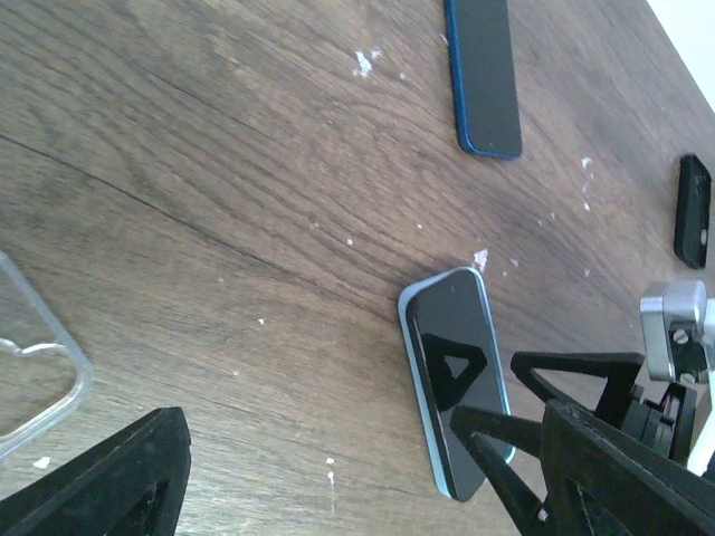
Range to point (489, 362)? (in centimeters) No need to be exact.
32

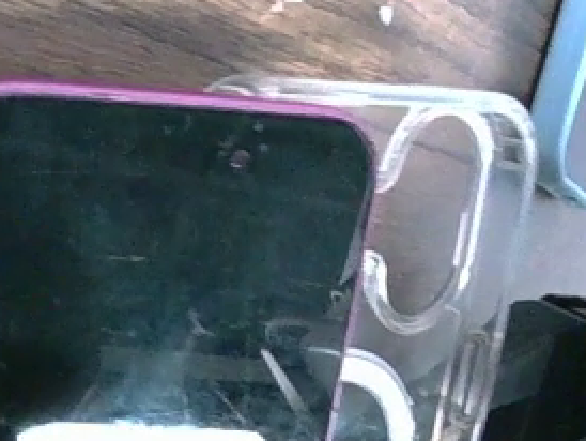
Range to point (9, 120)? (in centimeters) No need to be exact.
9

